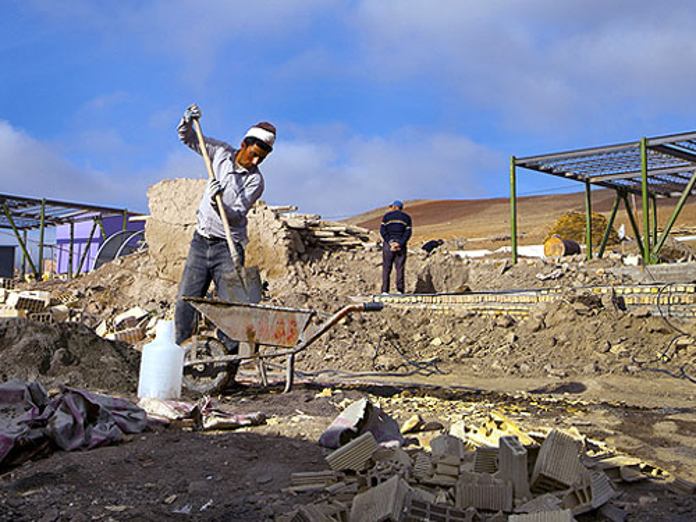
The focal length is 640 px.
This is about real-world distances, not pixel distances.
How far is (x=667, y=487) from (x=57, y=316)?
1046cm

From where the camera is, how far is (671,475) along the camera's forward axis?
8.87 ft

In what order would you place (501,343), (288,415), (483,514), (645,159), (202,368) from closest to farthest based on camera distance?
1. (483,514)
2. (288,415)
3. (202,368)
4. (501,343)
5. (645,159)

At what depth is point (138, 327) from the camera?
9.67 metres

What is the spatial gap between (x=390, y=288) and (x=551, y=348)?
4522mm

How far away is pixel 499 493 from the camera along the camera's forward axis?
2.20 meters

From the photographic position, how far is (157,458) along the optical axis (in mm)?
2763

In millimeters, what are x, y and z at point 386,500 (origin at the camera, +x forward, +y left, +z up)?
(2019, -121, -757)

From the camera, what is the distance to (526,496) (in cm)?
228

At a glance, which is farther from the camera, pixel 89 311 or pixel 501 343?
pixel 89 311

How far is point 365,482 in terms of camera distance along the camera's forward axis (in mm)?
2369

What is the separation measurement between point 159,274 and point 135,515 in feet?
36.4

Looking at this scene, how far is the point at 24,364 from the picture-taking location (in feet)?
13.6

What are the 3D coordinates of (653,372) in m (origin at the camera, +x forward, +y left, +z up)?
(6.31, -3.02, -1.10)

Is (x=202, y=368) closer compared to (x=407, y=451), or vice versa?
(x=407, y=451)

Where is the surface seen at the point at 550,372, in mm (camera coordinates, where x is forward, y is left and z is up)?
(6542, -2077, -1142)

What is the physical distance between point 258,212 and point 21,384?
8845 millimetres

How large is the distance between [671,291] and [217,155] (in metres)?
5.33

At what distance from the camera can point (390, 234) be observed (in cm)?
1019

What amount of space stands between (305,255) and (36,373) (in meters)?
8.03

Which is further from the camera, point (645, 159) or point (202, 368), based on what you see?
point (645, 159)

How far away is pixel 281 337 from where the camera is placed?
442 cm

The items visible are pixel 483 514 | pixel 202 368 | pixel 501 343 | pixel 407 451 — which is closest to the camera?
pixel 483 514
